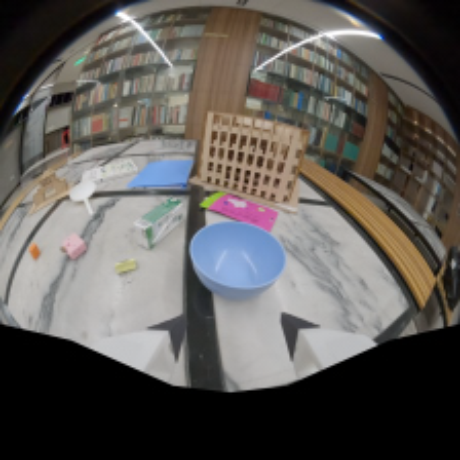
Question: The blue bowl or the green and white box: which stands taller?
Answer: the blue bowl

